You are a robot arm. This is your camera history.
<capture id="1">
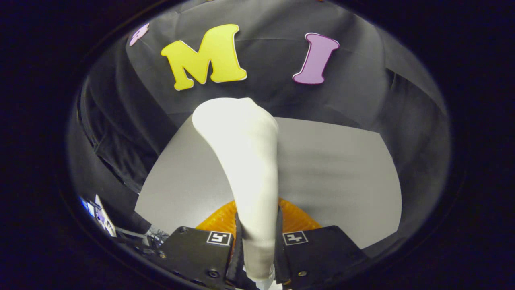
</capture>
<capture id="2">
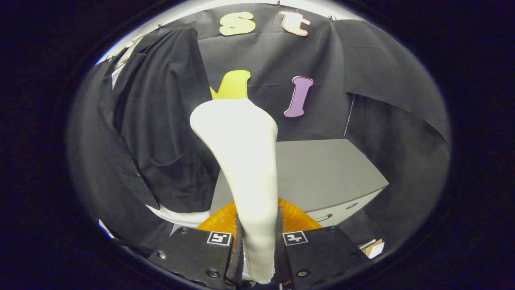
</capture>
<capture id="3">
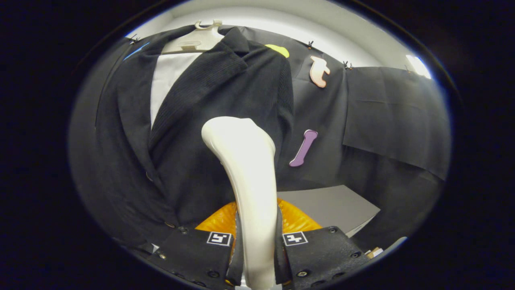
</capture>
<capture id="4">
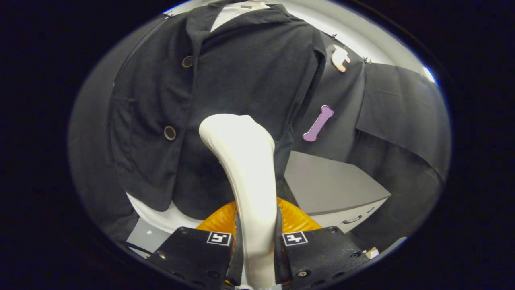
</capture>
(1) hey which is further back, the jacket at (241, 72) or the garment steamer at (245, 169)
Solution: The jacket
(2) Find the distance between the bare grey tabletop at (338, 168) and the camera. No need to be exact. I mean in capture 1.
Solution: 205 millimetres
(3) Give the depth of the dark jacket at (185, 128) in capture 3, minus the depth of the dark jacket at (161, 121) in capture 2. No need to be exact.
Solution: -50 millimetres
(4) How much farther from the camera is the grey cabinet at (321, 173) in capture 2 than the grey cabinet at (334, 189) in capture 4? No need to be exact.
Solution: 58 millimetres
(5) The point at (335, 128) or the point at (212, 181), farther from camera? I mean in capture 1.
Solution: The point at (335, 128)
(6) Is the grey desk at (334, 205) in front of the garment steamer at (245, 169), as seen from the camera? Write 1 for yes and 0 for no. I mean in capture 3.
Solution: 0
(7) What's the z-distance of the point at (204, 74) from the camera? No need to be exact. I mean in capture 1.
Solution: 394 millimetres
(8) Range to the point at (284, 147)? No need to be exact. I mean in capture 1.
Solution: 242 millimetres
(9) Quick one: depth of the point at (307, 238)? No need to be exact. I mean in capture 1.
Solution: 61 millimetres
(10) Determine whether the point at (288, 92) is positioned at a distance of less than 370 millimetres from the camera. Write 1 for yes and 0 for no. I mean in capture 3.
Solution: 1
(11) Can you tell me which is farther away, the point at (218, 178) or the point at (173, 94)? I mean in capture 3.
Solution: The point at (218, 178)
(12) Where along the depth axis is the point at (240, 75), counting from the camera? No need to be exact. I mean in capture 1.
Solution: 425 millimetres
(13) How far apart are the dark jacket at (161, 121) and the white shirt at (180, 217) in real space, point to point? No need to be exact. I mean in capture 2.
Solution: 385 millimetres
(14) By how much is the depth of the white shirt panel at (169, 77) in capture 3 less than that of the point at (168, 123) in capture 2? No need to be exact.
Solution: 74 millimetres
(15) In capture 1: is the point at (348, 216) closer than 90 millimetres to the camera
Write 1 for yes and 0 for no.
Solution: 0
